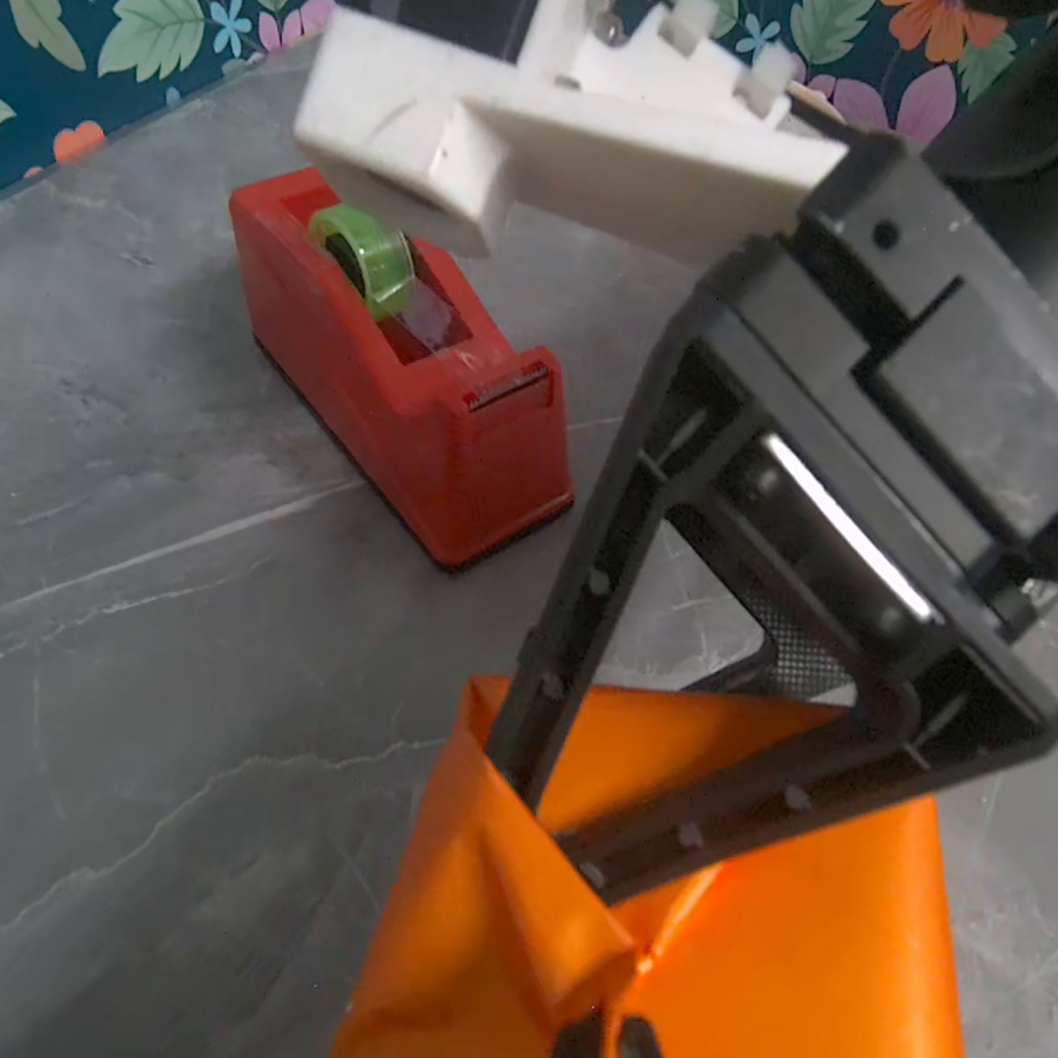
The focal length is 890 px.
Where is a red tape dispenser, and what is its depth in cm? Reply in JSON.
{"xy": [447, 410], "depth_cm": 28.0}
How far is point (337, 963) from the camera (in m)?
0.241
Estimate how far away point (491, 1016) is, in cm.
10.9
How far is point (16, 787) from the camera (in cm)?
25.9
